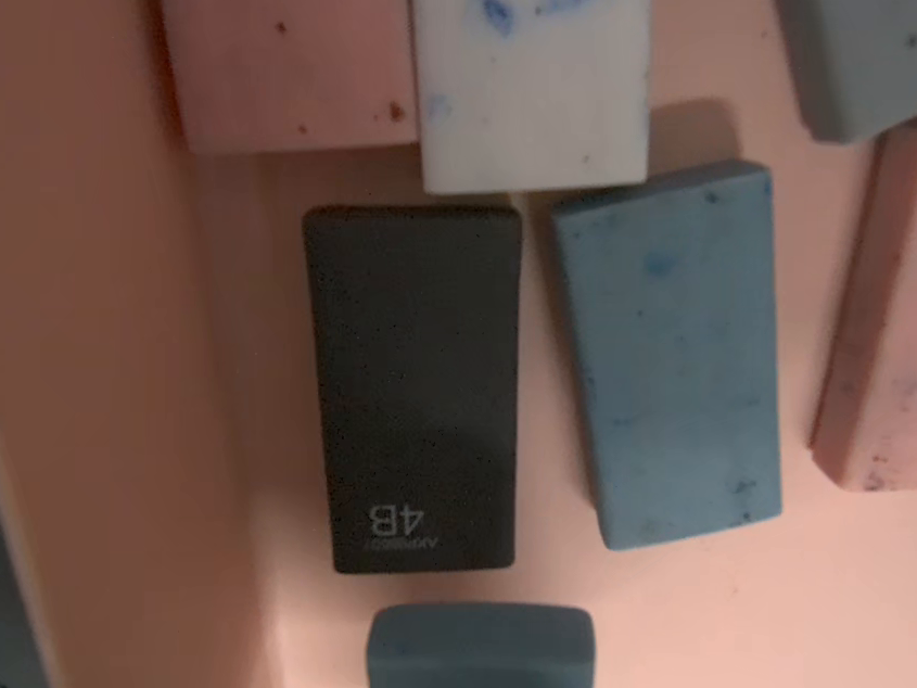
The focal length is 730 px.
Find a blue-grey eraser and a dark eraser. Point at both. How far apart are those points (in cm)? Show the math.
Blue-grey eraser: at (669, 245), depth ≈ 8.3 cm
Dark eraser: at (416, 272), depth ≈ 8.3 cm
Gap in the image plane ≈ 2.9 cm
Depth gap = 8.3 - 8.3 = 0.0 cm
Distance = √(gap in the image plane² + depth gap²) = √(2.9² + 0.0²) = 2.9 cm
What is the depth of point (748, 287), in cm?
8.6
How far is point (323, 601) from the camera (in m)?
0.109
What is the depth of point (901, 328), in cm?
9.2
